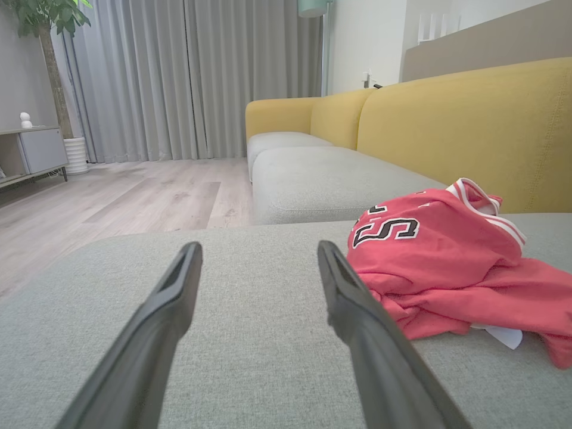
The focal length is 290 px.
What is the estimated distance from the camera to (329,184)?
82.3 cm

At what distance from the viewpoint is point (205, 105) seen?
3.542 m

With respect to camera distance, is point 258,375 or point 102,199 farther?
point 102,199

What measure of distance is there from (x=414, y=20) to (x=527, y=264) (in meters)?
1.957

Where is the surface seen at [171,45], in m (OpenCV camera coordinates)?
(-1.327, -1.963, 3.293)

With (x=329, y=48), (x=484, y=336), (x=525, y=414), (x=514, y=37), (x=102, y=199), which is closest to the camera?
(x=525, y=414)

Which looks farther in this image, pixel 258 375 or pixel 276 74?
pixel 276 74

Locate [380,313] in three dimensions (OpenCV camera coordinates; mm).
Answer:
(24, 25, 74)

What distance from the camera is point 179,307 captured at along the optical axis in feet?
0.248

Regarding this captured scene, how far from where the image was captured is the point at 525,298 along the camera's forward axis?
25.7 centimetres

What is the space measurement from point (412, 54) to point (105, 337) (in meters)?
2.011

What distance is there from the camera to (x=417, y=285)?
0.846 ft

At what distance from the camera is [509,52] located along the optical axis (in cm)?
110.3

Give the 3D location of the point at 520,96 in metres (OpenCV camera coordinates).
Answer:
(0.560, -0.282, 0.736)

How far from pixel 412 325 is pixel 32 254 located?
5.076ft

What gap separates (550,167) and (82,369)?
929mm

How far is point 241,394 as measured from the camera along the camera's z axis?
19.6 centimetres

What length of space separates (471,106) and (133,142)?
366.5cm

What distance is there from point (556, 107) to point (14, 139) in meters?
2.957

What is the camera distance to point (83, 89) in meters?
3.276

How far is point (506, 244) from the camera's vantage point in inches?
11.21

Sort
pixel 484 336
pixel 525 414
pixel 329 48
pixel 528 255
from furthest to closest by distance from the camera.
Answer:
pixel 329 48 > pixel 528 255 > pixel 484 336 > pixel 525 414
